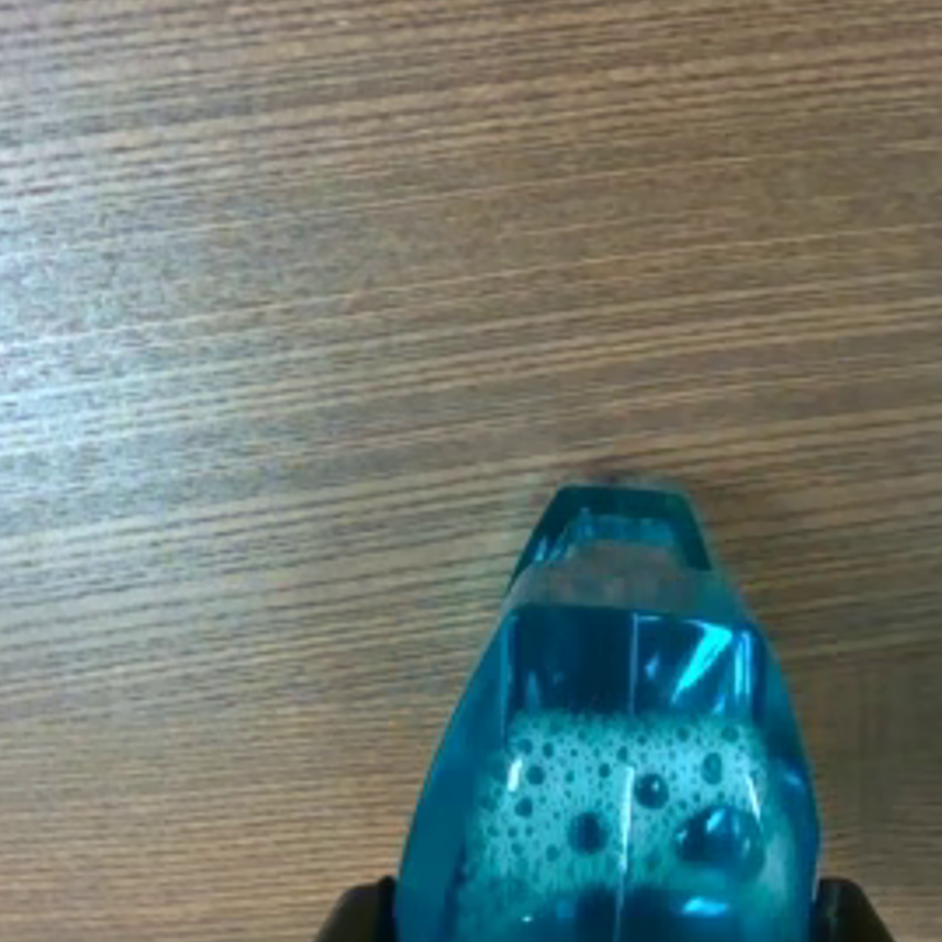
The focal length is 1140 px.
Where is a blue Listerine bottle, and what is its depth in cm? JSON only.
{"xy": [607, 856], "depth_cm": 8.5}
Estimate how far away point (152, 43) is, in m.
0.20
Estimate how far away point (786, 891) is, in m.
0.09
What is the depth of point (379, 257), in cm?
20.6
